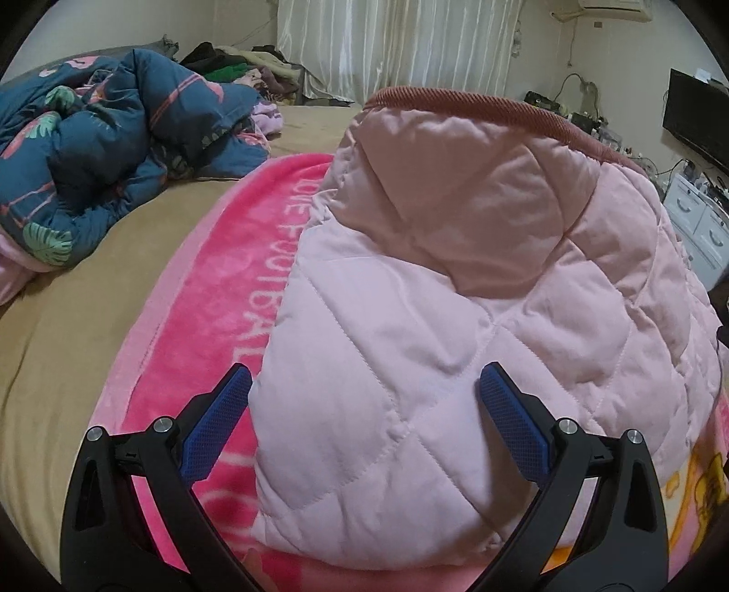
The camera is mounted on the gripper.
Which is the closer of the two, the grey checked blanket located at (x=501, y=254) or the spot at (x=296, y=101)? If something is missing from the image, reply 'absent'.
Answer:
absent
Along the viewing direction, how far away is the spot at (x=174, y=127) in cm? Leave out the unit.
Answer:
37.9
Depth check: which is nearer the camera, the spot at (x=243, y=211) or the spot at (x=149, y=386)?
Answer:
spot at (x=149, y=386)
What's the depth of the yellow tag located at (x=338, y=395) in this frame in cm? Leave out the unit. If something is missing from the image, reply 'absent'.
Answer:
absent
